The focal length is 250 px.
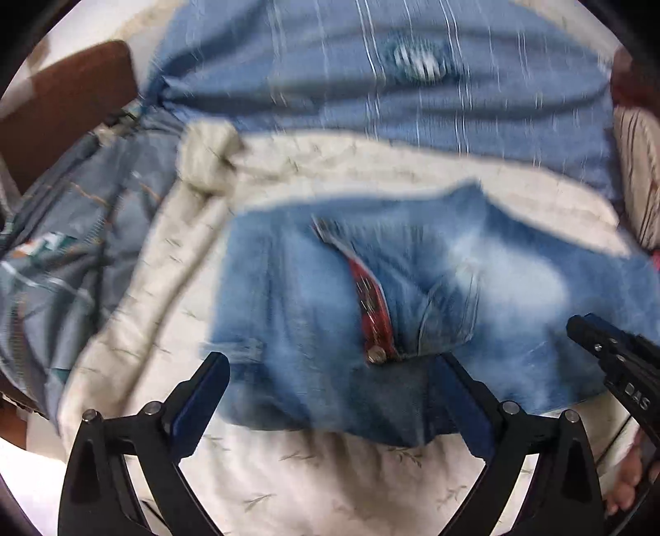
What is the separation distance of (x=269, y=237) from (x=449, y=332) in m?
0.15

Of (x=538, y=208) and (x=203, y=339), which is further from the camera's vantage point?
(x=538, y=208)

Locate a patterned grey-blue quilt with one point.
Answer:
[69, 247]

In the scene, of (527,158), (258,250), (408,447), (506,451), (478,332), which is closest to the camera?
(506,451)

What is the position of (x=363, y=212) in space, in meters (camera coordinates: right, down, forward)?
(0.030, -0.062, 0.215)

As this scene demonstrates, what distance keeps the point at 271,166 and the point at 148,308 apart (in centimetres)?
25.5

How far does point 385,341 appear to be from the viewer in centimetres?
14.7

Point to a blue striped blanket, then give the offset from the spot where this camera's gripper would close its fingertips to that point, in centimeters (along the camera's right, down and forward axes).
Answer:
[371,90], offset (6.8, -34.3, 18.5)

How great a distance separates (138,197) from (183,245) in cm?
10.2

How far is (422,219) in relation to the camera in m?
0.21

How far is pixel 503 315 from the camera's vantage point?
0.17 metres

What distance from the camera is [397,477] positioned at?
5.05 inches

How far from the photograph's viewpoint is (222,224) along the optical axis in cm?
28.9

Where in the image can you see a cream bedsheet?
[288, 486]

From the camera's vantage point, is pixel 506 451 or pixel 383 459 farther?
pixel 383 459

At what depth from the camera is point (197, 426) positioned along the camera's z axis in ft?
0.23

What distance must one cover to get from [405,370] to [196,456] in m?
0.17

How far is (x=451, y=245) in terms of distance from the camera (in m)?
0.20

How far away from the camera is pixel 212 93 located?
306 millimetres

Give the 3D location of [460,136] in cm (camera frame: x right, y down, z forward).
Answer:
(22.5, -25.1, 33.6)
